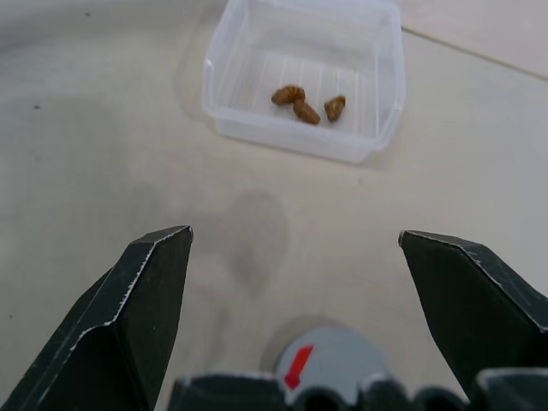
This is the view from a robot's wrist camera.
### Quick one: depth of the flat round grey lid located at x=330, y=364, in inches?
It's about 5.8 in away.

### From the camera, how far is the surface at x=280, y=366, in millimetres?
About 146 mm.

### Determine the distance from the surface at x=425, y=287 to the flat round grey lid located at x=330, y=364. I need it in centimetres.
Around 7.6 cm, point to point.

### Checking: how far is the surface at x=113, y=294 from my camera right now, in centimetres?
It's roughly 6.2 cm from the lens.

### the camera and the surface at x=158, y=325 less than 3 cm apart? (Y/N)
N

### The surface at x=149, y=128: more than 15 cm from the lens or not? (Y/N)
Y

